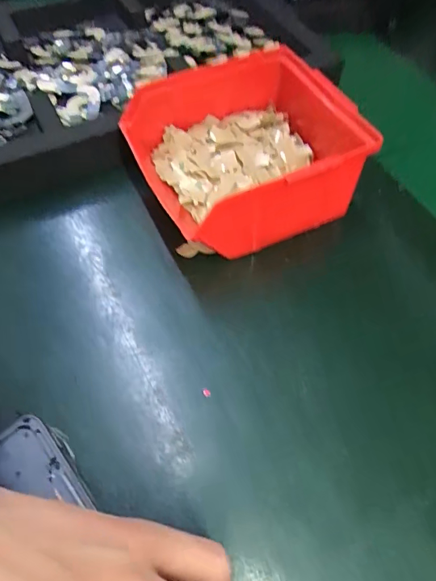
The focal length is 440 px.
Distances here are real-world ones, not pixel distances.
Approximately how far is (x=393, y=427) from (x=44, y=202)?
27.5cm

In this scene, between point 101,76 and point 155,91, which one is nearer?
point 155,91

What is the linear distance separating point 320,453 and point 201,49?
0.34m

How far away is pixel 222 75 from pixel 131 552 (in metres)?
0.28

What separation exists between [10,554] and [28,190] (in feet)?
0.78

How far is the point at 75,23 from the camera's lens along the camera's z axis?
42.1 cm

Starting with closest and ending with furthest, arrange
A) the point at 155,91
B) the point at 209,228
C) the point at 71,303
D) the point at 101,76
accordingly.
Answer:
the point at 209,228 → the point at 155,91 → the point at 71,303 → the point at 101,76

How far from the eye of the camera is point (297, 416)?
0.933ft

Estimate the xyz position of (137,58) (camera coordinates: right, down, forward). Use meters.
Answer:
(-0.072, -0.207, 0.397)

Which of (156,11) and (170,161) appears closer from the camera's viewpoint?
(170,161)

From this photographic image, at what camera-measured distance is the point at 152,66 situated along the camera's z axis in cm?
38.9

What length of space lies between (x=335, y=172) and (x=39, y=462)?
21.9cm

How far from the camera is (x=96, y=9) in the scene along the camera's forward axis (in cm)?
41.7

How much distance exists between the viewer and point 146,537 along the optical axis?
16.2 centimetres

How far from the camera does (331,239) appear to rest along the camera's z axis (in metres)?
0.31

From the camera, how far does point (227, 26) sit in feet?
1.34

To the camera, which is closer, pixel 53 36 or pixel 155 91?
pixel 155 91

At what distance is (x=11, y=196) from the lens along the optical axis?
12.21 inches

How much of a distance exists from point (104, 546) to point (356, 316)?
0.685 ft

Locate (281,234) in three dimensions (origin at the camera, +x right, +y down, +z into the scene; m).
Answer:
(0.042, -0.037, 0.297)

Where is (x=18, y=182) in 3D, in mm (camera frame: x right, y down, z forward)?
(-138, -75, 309)

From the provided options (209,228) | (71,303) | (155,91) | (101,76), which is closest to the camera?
(209,228)

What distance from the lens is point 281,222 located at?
11.10 inches
